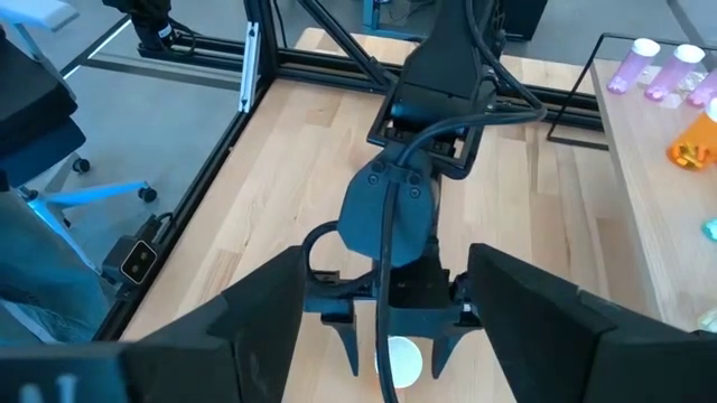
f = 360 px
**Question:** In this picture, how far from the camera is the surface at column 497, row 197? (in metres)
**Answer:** Depth: 0.546m.

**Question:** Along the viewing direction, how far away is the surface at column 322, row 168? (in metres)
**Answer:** Roughly 0.577m from the viewpoint.

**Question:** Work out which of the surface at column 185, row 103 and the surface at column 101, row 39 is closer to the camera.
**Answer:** The surface at column 185, row 103 is closer to the camera.

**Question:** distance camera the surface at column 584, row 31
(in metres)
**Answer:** It's roughly 2.323m from the lens.

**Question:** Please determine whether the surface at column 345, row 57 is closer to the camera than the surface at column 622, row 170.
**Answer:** No

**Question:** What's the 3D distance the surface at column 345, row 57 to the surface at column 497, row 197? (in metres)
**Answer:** Looks like 0.408m.

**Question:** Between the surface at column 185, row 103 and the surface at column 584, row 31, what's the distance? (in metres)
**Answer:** Looks like 2.525m.

